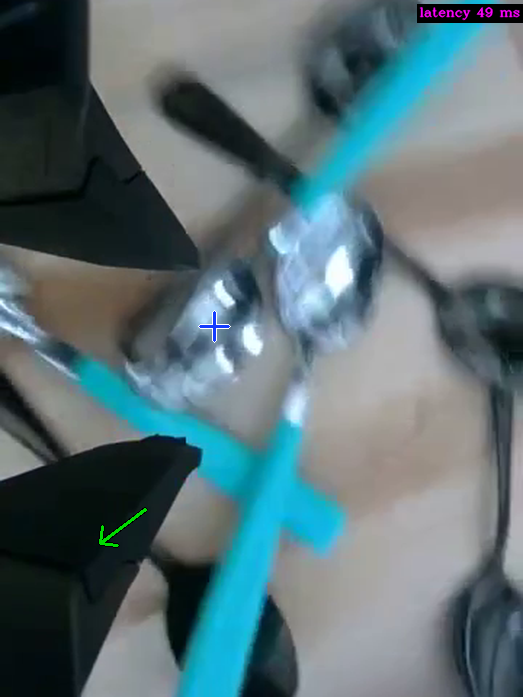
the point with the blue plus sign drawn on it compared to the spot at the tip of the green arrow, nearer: spot at the tip of the green arrow
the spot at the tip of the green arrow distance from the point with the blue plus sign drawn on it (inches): 4
